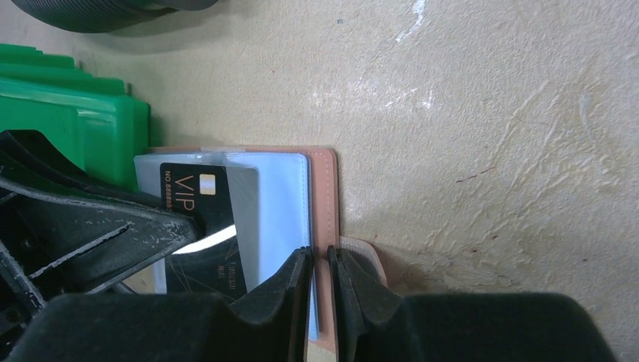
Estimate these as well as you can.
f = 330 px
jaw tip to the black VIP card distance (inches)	3.2
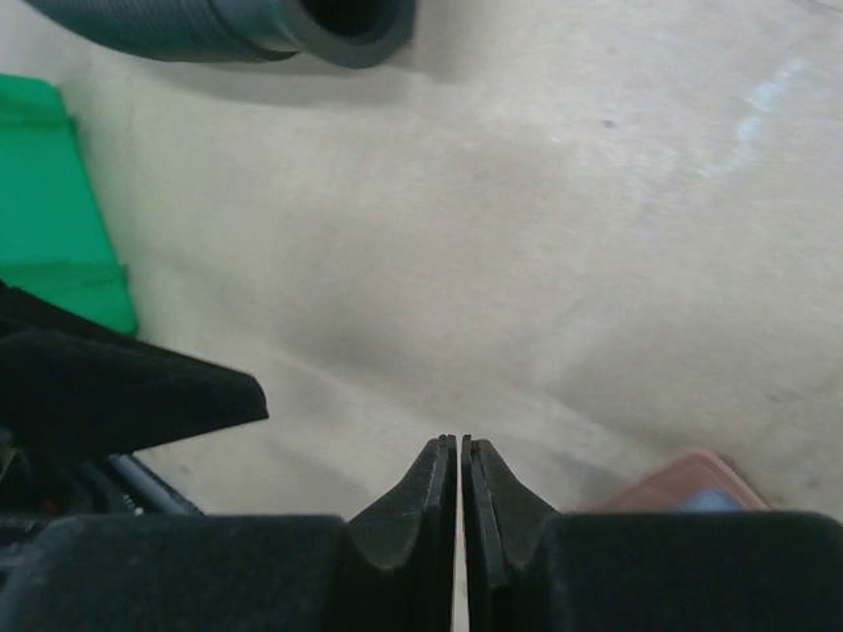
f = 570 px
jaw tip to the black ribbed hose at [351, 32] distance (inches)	4.5
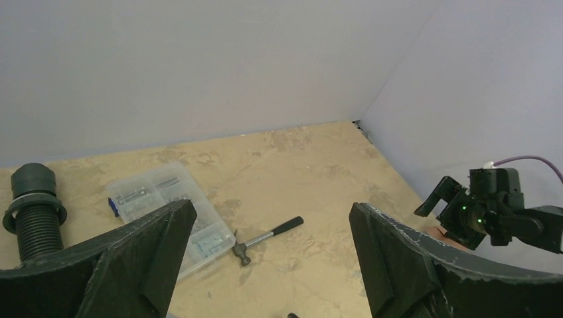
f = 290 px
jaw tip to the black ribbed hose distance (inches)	16.2
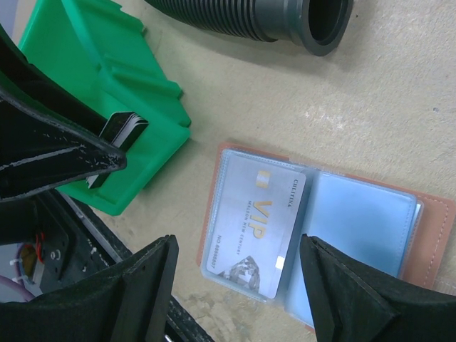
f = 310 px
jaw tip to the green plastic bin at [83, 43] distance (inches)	7.4
